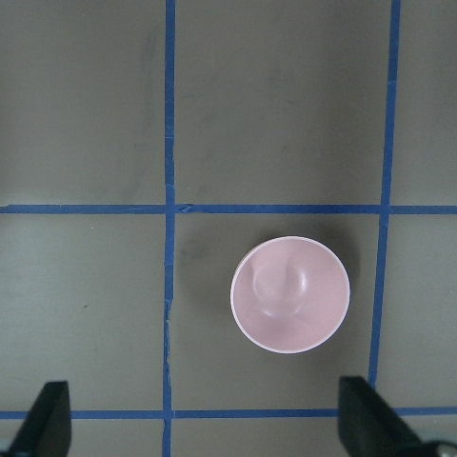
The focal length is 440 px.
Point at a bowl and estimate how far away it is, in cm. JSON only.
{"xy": [290, 290], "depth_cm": 49.4}
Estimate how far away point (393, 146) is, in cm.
47.9
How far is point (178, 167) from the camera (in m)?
0.477
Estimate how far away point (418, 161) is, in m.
0.482
